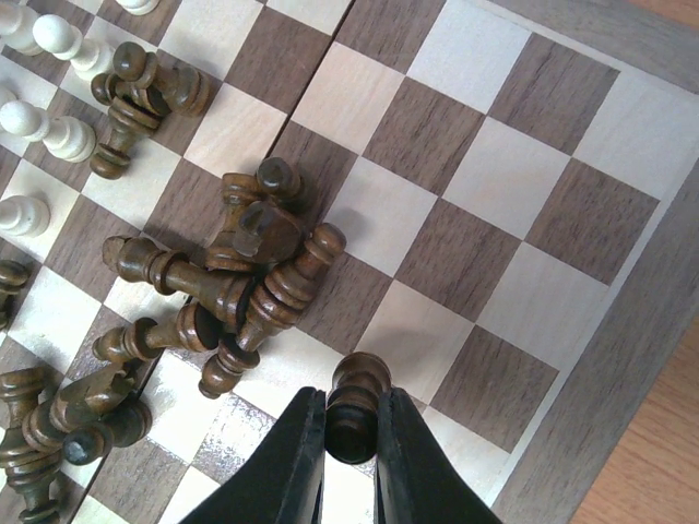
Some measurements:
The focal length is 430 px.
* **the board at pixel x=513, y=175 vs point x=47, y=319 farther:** Point x=47, y=319.
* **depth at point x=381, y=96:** 14.3 cm.
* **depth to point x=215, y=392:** 13.9 cm.
